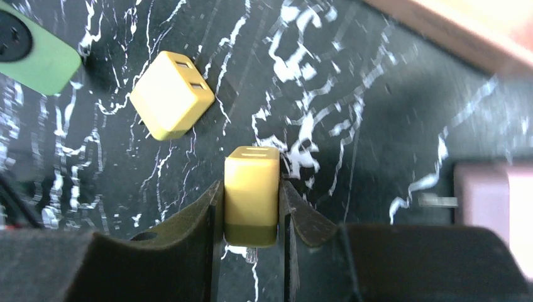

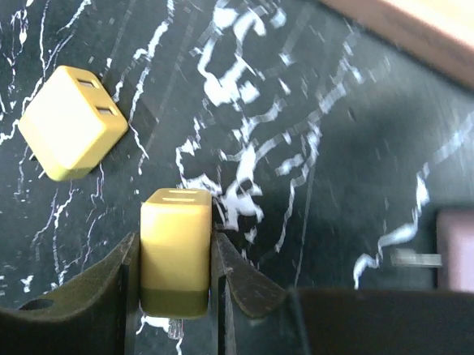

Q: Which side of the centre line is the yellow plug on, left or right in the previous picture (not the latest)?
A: Left
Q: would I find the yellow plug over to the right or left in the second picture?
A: Left
